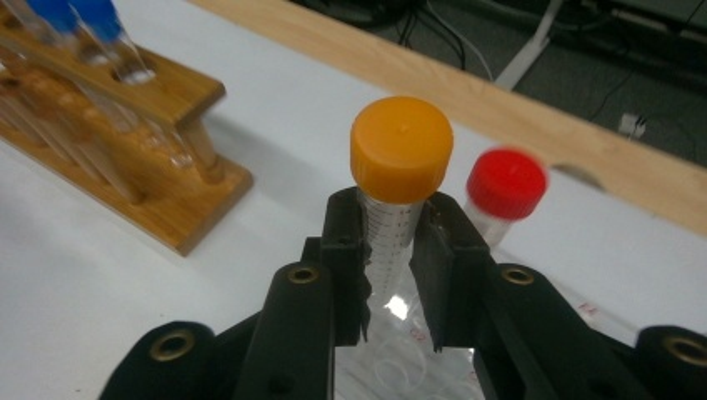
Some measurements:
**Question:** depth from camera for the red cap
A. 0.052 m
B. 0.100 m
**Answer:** B.

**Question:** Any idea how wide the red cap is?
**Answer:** 0.020 m

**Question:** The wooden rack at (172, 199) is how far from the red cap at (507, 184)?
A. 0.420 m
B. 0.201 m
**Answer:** B.

